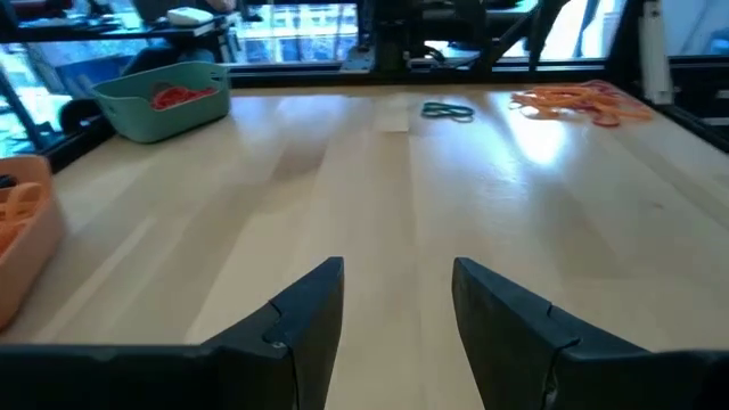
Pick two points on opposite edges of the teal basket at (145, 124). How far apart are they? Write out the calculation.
Physical span ≈ 14.5 cm
Opposite edges: (107, 117), (228, 86)
Apparent span = √((228 - 107)² + (117 - 86)²) = 125 px
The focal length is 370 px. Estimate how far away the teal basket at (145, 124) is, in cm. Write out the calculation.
Depth = focal length × physical span / apparent span = 370 × 14.5 / 125 = 42.9 cm
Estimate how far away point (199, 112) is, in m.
0.464
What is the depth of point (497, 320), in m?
0.078
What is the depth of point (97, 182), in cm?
36.6
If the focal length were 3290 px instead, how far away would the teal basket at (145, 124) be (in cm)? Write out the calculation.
Depth = focal length × physical span / apparent span = 3290 × 14.5 / 125 = 381.6 cm
